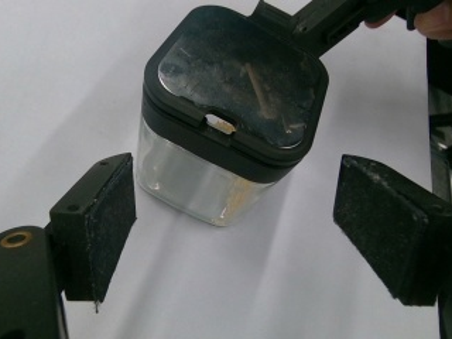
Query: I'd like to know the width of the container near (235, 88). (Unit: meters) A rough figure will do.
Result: 0.07 m
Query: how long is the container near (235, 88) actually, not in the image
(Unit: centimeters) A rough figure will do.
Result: 11 cm
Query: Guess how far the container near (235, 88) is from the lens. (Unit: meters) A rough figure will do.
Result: 0.13 m
